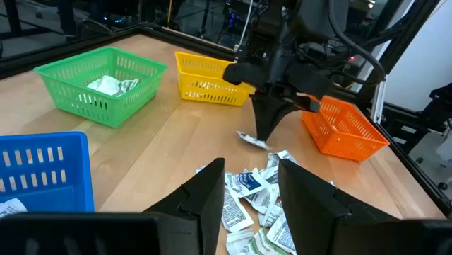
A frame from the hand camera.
**How far ahead of your fingertips is the blue bin near x=44, y=159, counting only the way the gripper faces?**
roughly 8.4 centimetres

**How far ahead of your fingertips is the green bin near x=131, y=64, counting only the way the gripper faces?**
roughly 32.0 centimetres

**How far ahead of your fingertips is the white packet near x=236, y=218, counting only the way the gripper faces?**
roughly 9.8 centimetres

**The blue bin near x=44, y=159 right of the gripper? (Y/N)**
N

